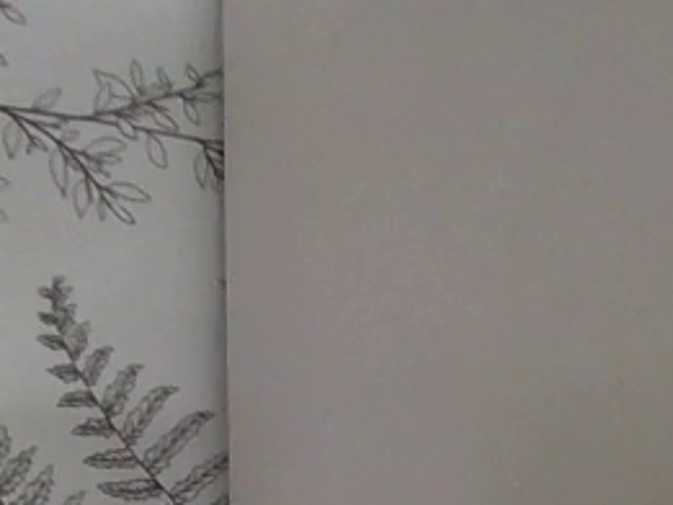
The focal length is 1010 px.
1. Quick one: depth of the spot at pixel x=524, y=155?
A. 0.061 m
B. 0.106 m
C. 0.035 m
B
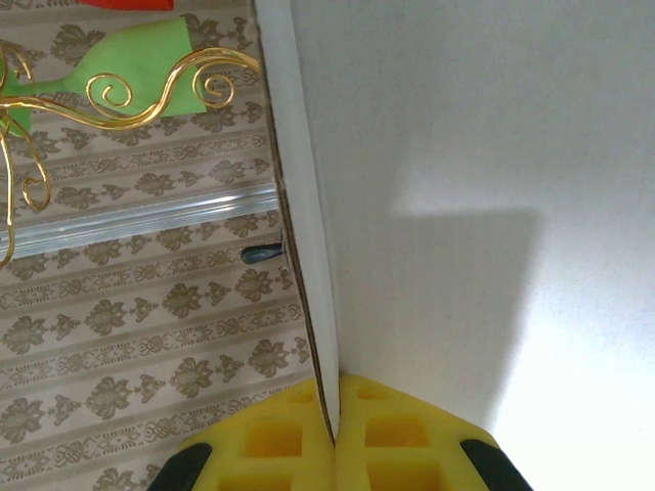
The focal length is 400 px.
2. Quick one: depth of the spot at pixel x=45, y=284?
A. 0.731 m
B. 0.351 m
A
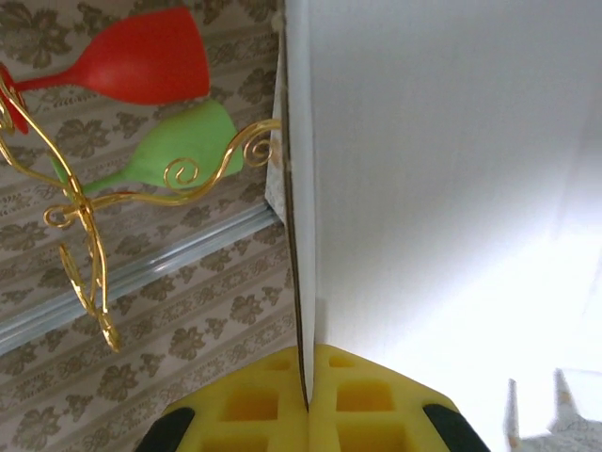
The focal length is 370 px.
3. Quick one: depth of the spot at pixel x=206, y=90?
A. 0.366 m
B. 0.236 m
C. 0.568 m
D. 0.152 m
A
